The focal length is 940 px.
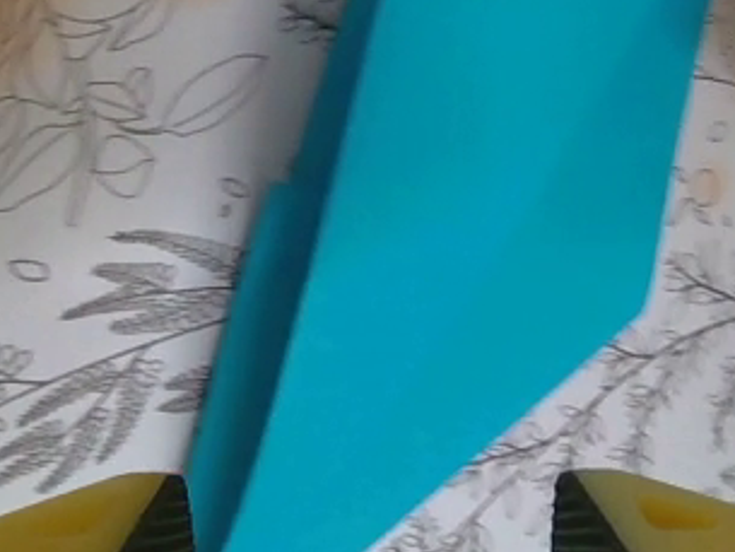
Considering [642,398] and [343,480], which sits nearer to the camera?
[343,480]

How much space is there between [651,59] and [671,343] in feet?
0.219

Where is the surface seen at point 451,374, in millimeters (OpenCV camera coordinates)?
(15, 18, 177)

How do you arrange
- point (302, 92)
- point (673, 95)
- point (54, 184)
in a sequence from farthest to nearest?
1. point (673, 95)
2. point (302, 92)
3. point (54, 184)

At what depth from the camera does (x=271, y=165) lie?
0.156 meters

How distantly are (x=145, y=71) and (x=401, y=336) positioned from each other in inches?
2.40

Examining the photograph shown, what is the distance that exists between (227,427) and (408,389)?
3.2 cm

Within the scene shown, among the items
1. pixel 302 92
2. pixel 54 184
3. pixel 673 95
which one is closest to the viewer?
pixel 54 184

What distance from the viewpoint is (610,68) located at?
18.1 cm

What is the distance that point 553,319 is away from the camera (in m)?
0.192

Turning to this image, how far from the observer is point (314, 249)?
0.491 ft

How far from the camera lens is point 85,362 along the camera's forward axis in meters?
0.144

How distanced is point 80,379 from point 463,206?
69mm

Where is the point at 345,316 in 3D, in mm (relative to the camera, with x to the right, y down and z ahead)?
(-4, 6, 154)

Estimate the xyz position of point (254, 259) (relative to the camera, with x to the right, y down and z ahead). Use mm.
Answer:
(-19, -3, 155)

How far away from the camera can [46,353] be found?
0.462 ft

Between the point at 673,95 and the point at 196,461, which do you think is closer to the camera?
the point at 196,461

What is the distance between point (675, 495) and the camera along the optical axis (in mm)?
85

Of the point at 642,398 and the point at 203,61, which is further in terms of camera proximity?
the point at 642,398

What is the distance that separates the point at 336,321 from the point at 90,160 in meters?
0.046

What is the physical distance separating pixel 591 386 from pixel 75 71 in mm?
127

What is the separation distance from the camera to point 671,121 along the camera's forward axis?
20.2 cm

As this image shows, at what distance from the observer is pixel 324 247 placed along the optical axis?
149mm
